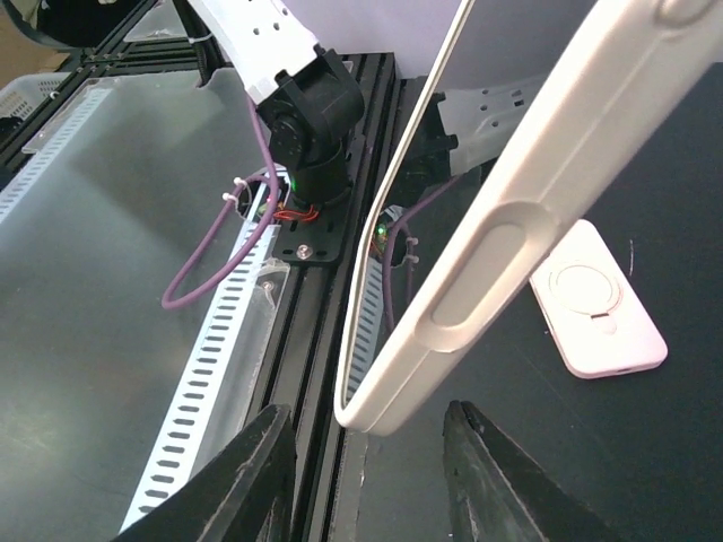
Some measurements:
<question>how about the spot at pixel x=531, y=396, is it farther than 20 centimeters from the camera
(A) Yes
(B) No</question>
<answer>(A)</answer>
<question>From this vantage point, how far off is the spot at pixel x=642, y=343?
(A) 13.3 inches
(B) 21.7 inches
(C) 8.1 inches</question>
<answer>(A)</answer>
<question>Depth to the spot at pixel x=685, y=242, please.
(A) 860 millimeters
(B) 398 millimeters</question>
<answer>(B)</answer>
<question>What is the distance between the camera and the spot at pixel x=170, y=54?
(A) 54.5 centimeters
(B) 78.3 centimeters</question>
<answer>(B)</answer>
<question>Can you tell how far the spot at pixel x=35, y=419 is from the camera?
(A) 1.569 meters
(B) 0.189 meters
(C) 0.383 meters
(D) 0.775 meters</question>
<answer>(C)</answer>
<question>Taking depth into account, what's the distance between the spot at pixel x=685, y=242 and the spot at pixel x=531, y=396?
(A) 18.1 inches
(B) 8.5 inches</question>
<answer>(B)</answer>
